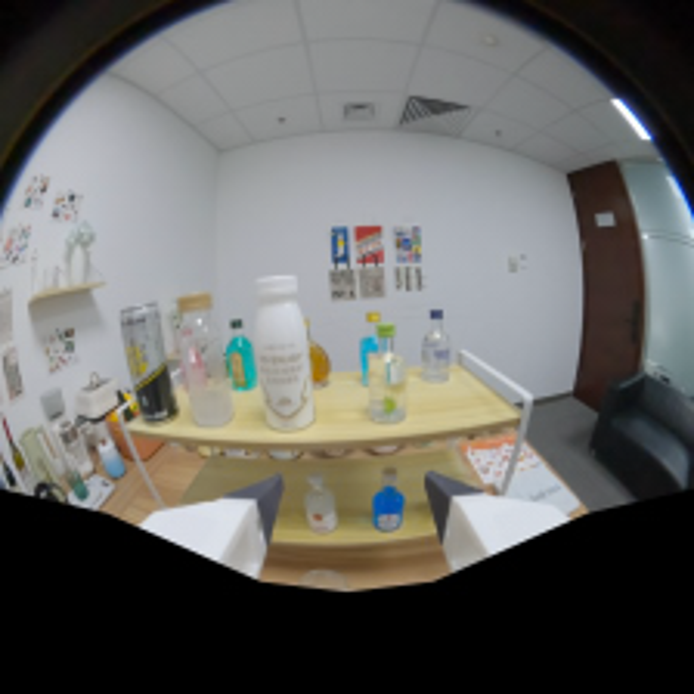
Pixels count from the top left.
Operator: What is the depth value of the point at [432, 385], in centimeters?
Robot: I'd estimate 35.0 cm.
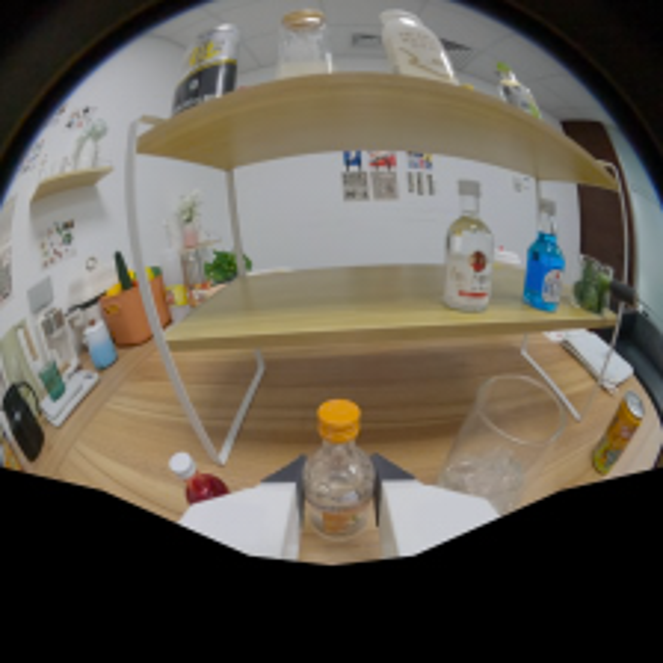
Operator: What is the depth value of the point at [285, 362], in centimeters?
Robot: I'd estimate 43.6 cm.
